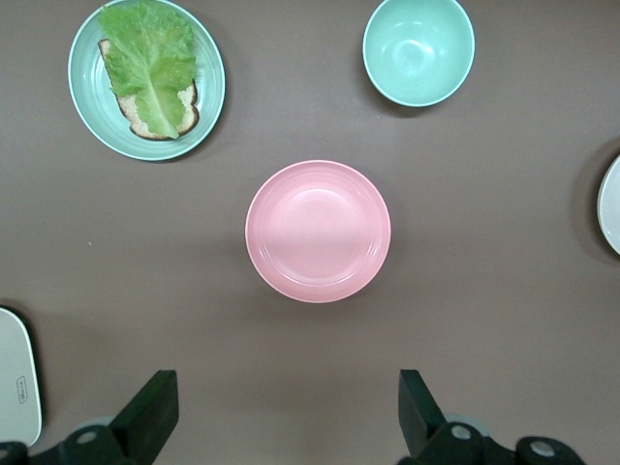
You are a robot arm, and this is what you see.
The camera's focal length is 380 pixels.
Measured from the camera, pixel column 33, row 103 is 0.498 m away.
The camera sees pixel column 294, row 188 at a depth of 0.519 m.
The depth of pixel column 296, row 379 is 0.573 m.
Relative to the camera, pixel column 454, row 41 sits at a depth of 0.464 m.
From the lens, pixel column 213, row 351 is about 0.564 m away.
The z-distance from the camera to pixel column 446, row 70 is 0.472 m.
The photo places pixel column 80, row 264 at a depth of 0.538 m.
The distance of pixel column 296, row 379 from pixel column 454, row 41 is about 0.515 m.
